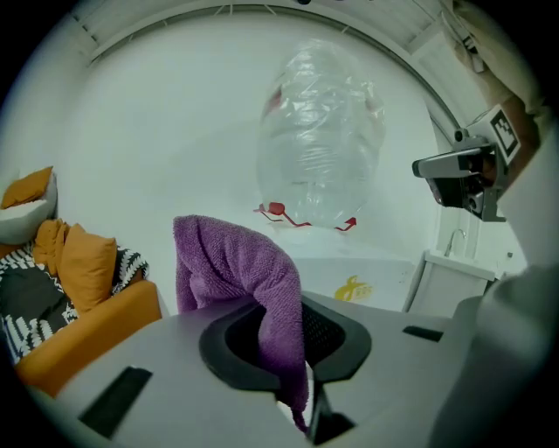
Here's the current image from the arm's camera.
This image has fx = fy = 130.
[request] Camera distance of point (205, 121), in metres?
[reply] 0.391m
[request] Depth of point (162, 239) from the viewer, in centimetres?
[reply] 40.3cm
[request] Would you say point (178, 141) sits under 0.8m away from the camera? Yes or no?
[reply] Yes
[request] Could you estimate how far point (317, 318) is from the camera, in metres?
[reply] 0.071m
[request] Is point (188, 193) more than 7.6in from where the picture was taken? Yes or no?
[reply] Yes
